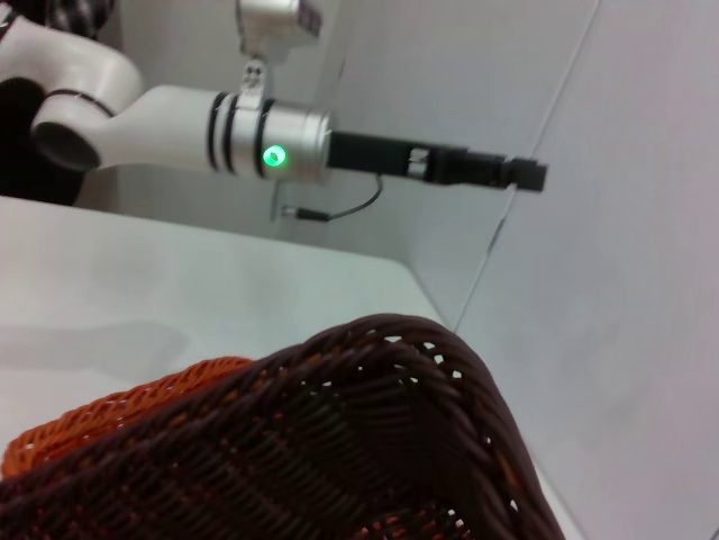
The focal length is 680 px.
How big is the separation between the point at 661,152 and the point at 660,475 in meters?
0.258

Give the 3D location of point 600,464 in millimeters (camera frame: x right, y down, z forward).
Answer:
(205, 169, 602)

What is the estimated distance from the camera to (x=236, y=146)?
1.549ft

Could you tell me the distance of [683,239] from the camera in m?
0.534

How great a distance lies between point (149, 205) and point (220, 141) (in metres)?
1.126

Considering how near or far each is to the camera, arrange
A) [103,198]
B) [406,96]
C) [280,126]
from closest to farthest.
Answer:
[280,126] < [406,96] < [103,198]

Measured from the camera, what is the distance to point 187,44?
4.290 feet

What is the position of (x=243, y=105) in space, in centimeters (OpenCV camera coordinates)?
(-8.5, -11.4, 46.8)

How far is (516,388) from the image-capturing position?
0.736m

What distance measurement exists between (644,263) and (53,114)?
1.531 feet

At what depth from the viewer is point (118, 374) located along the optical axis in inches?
25.26

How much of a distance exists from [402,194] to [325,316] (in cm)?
31.1

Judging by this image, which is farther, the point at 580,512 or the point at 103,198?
the point at 103,198

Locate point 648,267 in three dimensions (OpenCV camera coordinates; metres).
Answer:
(0.233, -0.004, 0.567)

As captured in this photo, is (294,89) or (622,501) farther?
(294,89)

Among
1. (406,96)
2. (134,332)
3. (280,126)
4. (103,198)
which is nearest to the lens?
(280,126)

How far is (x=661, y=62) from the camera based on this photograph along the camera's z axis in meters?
0.560

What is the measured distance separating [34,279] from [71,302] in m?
0.052

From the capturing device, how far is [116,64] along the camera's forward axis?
1.612 feet

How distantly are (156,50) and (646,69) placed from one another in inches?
39.27

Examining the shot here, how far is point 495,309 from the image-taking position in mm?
790

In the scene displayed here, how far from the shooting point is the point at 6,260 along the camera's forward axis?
0.745m

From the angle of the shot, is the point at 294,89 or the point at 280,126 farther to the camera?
the point at 294,89
